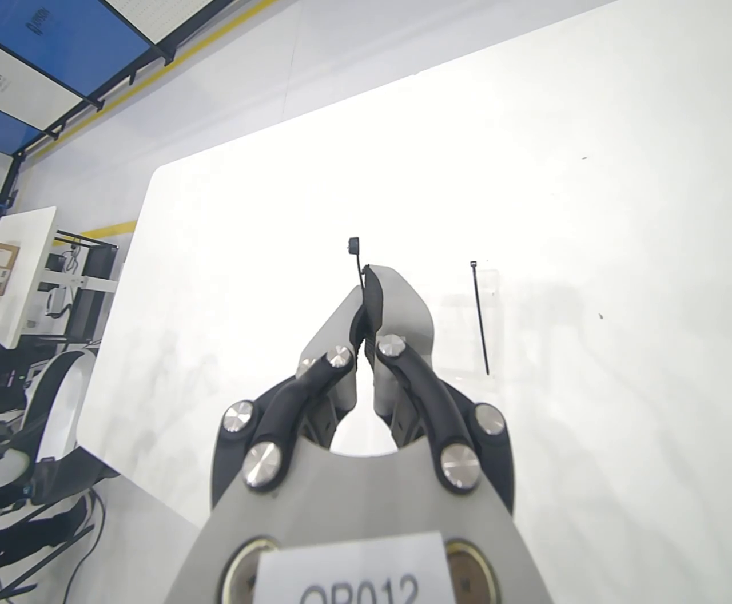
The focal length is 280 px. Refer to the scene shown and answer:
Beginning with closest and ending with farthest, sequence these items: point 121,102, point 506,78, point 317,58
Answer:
point 506,78 → point 317,58 → point 121,102

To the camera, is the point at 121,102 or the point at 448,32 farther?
the point at 121,102

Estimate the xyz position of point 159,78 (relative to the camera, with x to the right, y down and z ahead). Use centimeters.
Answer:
(-182.8, -178.8, 217.5)

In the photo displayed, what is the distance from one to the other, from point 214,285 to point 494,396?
0.411 meters

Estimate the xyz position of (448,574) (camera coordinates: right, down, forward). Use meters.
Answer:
(0.013, 0.048, 0.042)

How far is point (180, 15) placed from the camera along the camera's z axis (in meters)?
1.880

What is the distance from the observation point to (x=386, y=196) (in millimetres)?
304

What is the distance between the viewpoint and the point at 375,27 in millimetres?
1274

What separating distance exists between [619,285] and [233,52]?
2.529 meters

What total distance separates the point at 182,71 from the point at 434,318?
2.942 m

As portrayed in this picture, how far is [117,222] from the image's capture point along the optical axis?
2070 millimetres

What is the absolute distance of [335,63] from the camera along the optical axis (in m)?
1.346

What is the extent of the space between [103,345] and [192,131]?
1947 millimetres

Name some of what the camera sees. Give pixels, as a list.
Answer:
- spare tie (480,317)
- zip tie (355,251)
- clear sheet (457,334)

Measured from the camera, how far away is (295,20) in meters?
1.543

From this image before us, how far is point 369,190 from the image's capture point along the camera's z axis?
31.6 centimetres

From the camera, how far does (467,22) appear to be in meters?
1.071

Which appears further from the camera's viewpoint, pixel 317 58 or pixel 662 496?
pixel 317 58
